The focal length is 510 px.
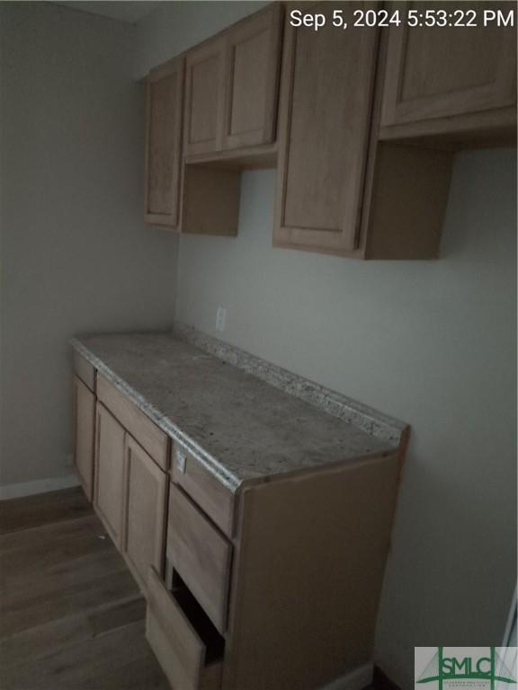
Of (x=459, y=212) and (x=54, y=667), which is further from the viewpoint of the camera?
(x=54, y=667)

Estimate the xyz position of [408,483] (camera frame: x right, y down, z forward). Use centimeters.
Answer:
(48, 44, 163)

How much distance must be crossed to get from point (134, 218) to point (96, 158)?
0.36 meters

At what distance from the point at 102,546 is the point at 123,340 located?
1037 mm

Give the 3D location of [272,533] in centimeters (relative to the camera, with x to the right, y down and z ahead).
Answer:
(4, 52, 141)

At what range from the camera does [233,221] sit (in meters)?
2.40

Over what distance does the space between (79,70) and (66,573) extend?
7.82ft

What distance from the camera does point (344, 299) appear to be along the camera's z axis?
6.01 feet

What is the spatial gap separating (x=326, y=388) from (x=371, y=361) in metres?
0.25

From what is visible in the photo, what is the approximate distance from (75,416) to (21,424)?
28cm

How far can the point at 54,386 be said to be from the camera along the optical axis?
2.81m

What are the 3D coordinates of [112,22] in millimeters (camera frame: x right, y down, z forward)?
(-734, -1623, 2584)

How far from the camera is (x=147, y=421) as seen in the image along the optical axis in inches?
74.1

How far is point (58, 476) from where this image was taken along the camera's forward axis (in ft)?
9.60

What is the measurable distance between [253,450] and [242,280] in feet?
3.57

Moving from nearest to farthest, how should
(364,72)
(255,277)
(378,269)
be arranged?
1. (364,72)
2. (378,269)
3. (255,277)

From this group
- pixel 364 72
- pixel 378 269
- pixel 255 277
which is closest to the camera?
pixel 364 72

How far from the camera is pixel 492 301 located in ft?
4.46

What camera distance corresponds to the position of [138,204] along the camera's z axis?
286 cm

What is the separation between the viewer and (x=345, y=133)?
140 cm

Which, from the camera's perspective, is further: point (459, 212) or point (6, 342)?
point (6, 342)

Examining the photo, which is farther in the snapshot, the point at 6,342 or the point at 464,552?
the point at 6,342

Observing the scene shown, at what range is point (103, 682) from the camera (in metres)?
1.73
